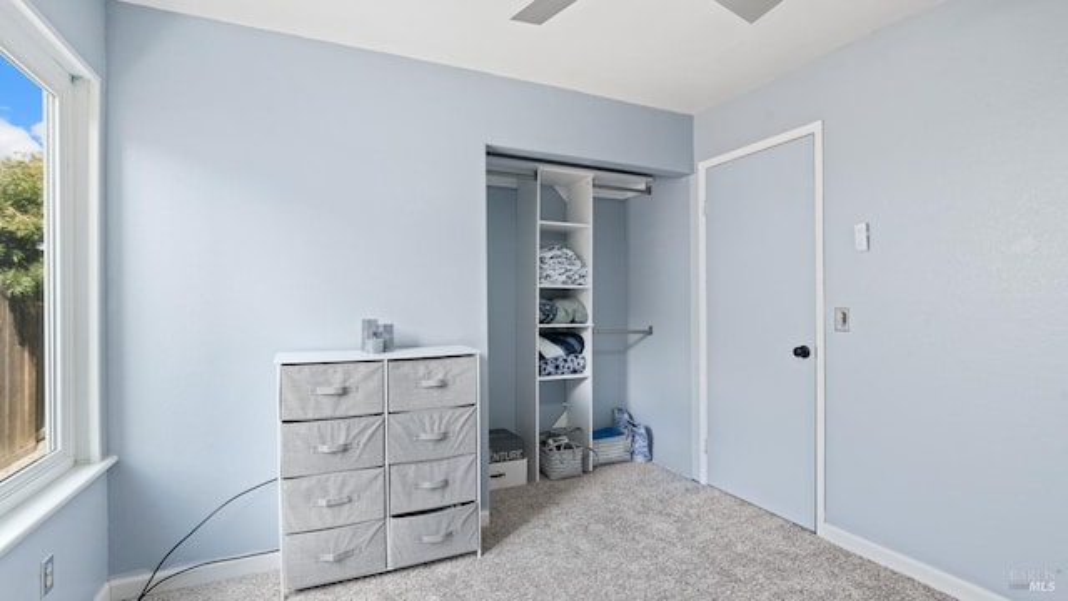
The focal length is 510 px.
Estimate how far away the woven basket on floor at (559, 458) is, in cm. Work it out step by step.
Opposite edges: (539, 460), (583, 460)
True size ≈ 29.3 cm
Size in pixels = 583 − 539 = 44 px
Depth = focal length × true size / size in pixels = 510 × 29.3 / 44 = 339.6 cm
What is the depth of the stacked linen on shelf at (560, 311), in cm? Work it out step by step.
Opposite edges: (539, 311), (587, 311)
True size ≈ 32.9 cm
Size in pixels = 587 − 539 = 48 px
Depth = focal length × true size / size in pixels = 510 × 32.9 / 48 = 349.6 cm
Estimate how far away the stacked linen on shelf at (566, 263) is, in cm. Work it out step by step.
Opposite edges: (538, 269), (588, 269)
True size ≈ 34.1 cm
Size in pixels = 588 − 538 = 50 px
Depth = focal length × true size / size in pixels = 510 × 34.1 / 50 = 347.8 cm
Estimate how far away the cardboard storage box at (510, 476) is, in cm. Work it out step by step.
Opposite edges: (489, 477), (527, 471)
True size ≈ 24.9 cm
Size in pixels = √((527 − 489)² + (477 − 471)²) = 38 px
Depth = focal length × true size / size in pixels = 510 × 24.9 / 38 = 334.2 cm
